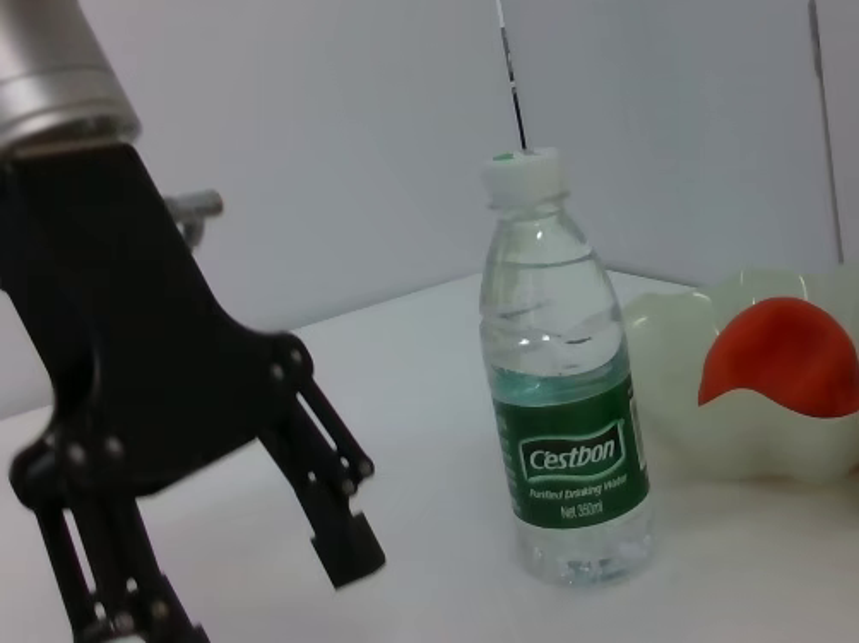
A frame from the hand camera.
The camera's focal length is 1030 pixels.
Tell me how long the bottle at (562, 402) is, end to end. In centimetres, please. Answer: 17.7
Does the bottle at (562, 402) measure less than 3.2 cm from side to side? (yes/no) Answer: no
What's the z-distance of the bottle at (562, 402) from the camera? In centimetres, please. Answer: 40.6
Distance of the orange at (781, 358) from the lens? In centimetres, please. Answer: 50.0
